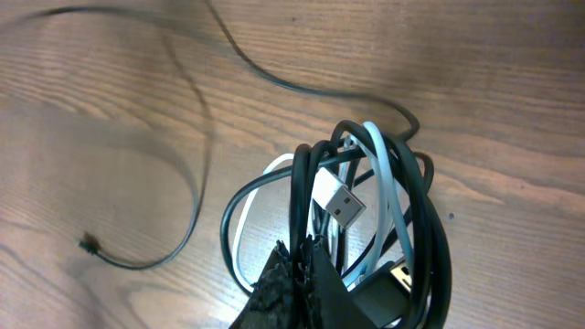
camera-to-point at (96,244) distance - 39.5 cm.
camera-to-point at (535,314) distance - 23.3 cm.
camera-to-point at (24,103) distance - 44.7 cm.
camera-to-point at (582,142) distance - 22.4 cm.
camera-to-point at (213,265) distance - 33.3 cm.
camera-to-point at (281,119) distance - 30.6 cm.
